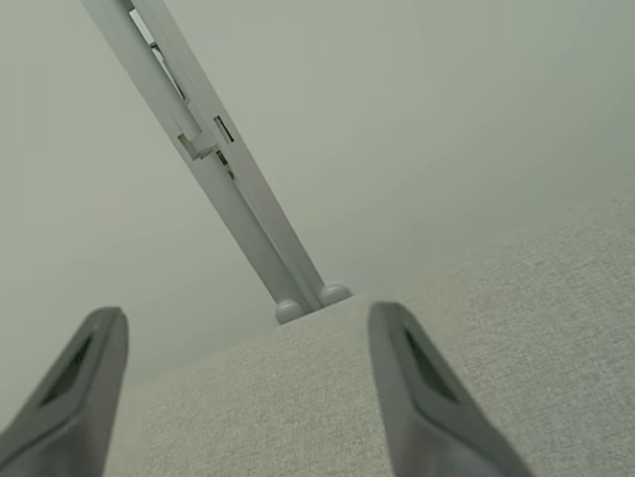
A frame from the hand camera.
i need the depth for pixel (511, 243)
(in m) 0.451 m
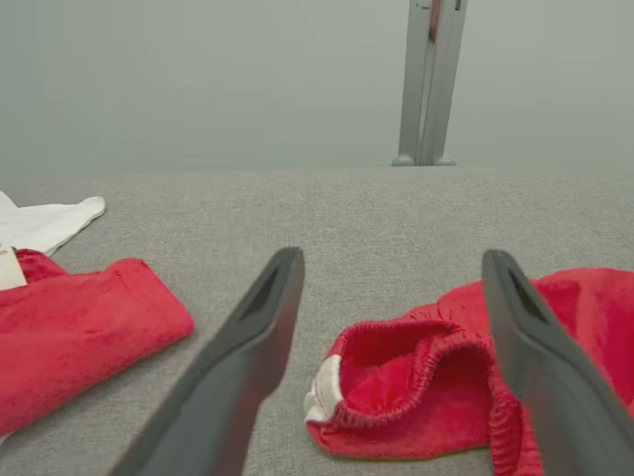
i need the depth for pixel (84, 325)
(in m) 0.241 m
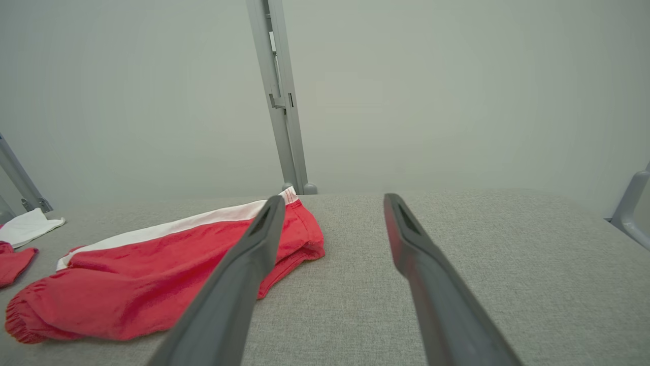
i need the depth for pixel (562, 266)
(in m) 0.256 m
